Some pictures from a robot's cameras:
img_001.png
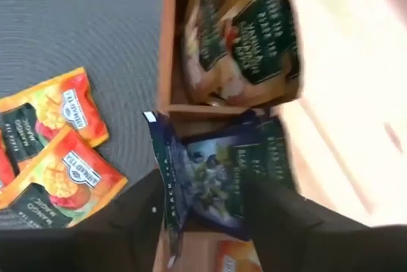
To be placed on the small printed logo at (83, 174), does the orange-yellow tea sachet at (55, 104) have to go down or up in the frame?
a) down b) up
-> a)
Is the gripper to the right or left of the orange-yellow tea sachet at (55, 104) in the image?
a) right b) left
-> a)
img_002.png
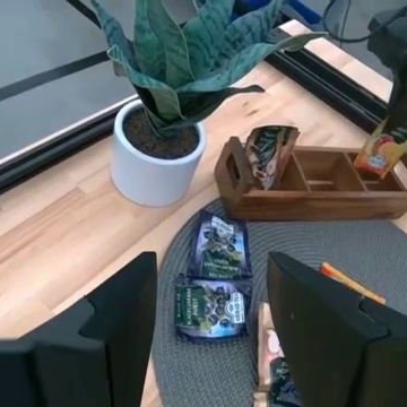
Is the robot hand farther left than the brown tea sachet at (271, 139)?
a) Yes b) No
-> a)
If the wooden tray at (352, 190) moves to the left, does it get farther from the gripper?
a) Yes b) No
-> b)
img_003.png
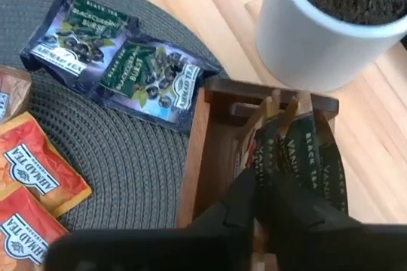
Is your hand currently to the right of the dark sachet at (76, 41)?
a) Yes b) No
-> a)
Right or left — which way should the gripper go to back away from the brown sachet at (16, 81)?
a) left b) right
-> b)
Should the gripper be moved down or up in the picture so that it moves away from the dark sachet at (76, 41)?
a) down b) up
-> a)
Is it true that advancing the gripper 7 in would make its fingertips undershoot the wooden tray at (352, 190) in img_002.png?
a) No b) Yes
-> b)
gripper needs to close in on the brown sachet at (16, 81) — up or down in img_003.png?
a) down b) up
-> b)
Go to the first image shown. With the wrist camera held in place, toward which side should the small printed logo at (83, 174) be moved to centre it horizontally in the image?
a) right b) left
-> a)
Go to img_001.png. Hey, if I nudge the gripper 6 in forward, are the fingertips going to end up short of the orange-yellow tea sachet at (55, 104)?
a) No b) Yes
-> a)
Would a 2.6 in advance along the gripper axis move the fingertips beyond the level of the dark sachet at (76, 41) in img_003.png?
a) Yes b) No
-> b)
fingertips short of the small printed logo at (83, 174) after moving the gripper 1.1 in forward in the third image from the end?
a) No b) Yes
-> b)
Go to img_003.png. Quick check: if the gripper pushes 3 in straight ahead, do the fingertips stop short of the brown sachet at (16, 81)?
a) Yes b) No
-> b)
